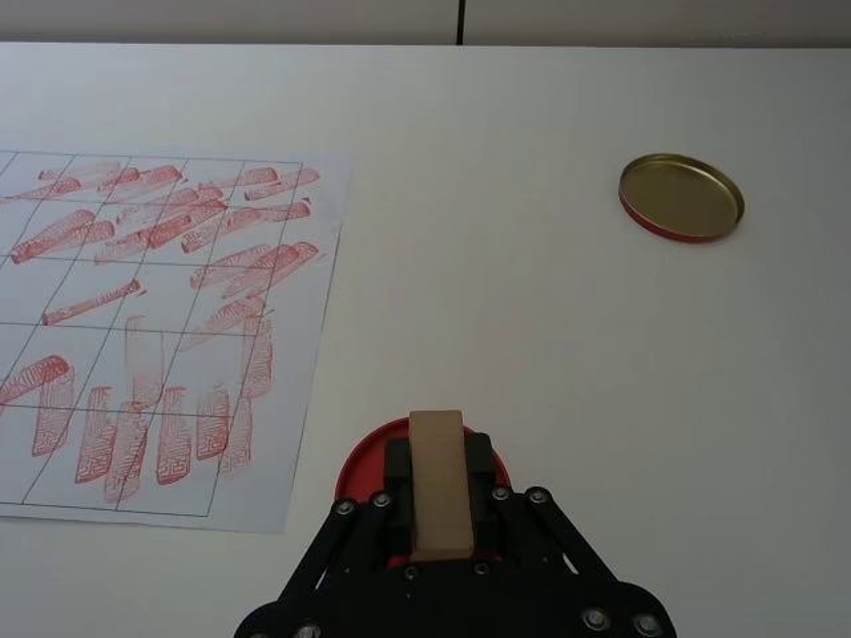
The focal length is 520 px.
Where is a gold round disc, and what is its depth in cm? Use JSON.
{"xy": [681, 198], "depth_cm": 30.3}
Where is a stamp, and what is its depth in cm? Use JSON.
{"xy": [439, 511], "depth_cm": 14.8}
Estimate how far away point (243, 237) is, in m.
0.276
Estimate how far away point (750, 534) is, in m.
0.202
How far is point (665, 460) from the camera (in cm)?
21.9
